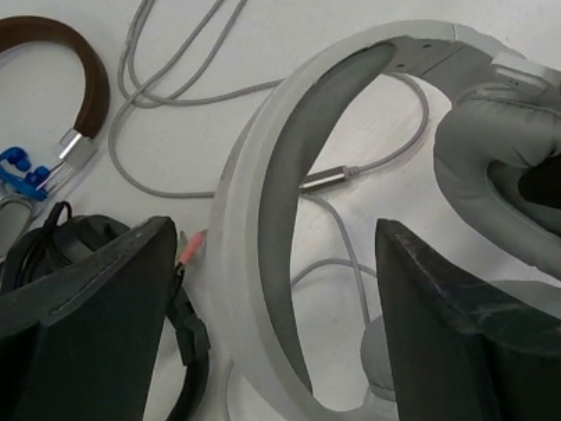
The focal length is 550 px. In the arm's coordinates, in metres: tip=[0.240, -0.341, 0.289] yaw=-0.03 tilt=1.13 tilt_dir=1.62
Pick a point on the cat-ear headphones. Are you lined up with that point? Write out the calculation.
Cat-ear headphones: pixel (517, 114)
Where the gripper would land if lowered vertically: (344, 277)
Gap right in the image ~ 0.086 m
Gap up in the image ~ 0.056 m
Image right, in the arm's axes = (cos(yaw), sin(yaw)) = (cos(-0.03), sin(-0.03)) = (1.000, -0.030)
Image up, in the arm's axes = (-sin(yaw), cos(yaw)) = (0.030, 1.000)
Move = gap right * image right + gap up * image up = 0.086 * (1.000, -0.030) + 0.056 * (0.030, 1.000) = (0.088, 0.053) m
Target = tip + move = (0.240, -0.341) + (0.088, 0.053) = (0.328, -0.288) m
Distance to move = sqrt(0.088**2 + 0.053**2) = 0.103 m
Lined up (within 0.02 m)? 0.103 >= 0.02, so no
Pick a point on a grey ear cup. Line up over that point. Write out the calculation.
Grey ear cup: pixel (492, 139)
Where the gripper would land if lowered vertically: (344, 277)
Gap right in the image ~ 0.078 m
Gap up in the image ~ 0.048 m
Image right, in the arm's axes = (cos(yaw), sin(yaw)) = (cos(-0.03), sin(-0.03)) = (1.000, -0.030)
Image up, in the arm's axes = (-sin(yaw), cos(yaw)) = (0.030, 1.000)
Move = gap right * image right + gap up * image up = 0.078 * (1.000, -0.030) + 0.048 * (0.030, 1.000) = (0.079, 0.046) m
Target = tip + move = (0.240, -0.341) + (0.079, 0.046) = (0.319, -0.295) m
Distance to move = sqrt(0.079**2 + 0.046**2) = 0.091 m
Lined up before moving (within 0.02 m)? 0.091 >= 0.02, so no
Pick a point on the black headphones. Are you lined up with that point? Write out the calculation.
Black headphones: pixel (54, 246)
Where the gripper would land if lowered vertically: (344, 277)
Gap right in the image ~ -0.197 m
Gap up in the image ~ 0.018 m
Image right, in the arm's axes = (cos(yaw), sin(yaw)) = (cos(-0.03), sin(-0.03)) = (1.000, -0.030)
Image up, in the arm's axes = (-sin(yaw), cos(yaw)) = (0.030, 1.000)
Move = gap right * image right + gap up * image up = -0.197 * (1.000, -0.030) + 0.018 * (0.030, 1.000) = (-0.196, 0.024) m
Target = tip + move = (0.240, -0.341) + (-0.196, 0.024) = (0.044, -0.317) m
Distance to move = sqrt((-0.196)**2 + 0.024**2) = 0.197 m
Lined up (within 0.02 m)? 0.197 >= 0.02, so no
